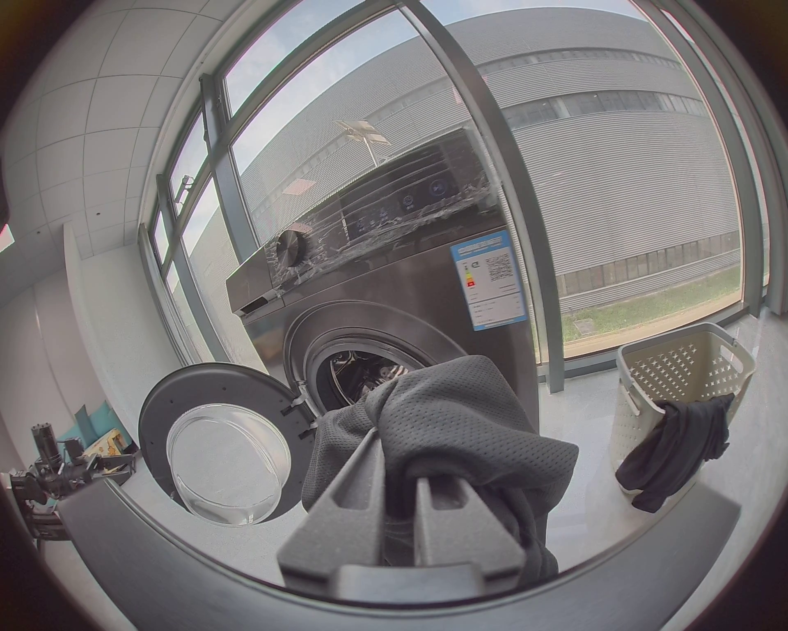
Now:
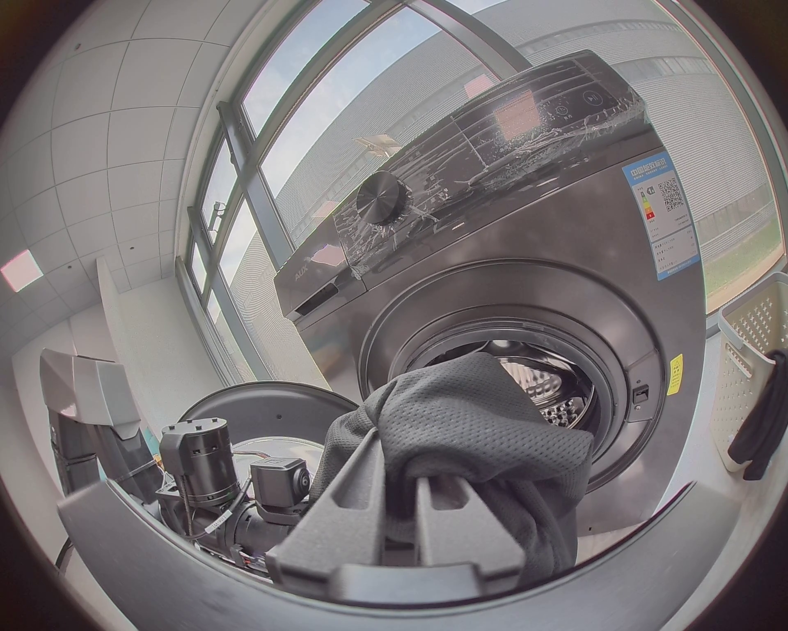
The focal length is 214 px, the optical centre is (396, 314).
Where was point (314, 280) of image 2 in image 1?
[252, 291]
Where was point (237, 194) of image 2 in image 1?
[205, 171]
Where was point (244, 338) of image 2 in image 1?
[201, 312]
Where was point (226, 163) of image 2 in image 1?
[200, 138]
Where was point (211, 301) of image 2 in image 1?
[171, 272]
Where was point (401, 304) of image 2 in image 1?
[306, 318]
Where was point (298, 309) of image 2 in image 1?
[242, 309]
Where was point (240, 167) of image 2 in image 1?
[212, 145]
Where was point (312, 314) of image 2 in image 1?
[251, 314]
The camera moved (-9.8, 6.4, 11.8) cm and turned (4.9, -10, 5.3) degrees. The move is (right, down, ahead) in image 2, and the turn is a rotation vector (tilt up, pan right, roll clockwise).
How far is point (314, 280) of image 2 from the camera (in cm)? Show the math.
Same point in image 1: (252, 291)
Lens distortion: too large to triangulate
Estimated depth ~ 31.0 cm
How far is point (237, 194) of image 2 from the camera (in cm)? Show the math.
Same point in image 1: (205, 171)
Lens distortion: too large to triangulate
Estimated depth ~ 142.1 cm
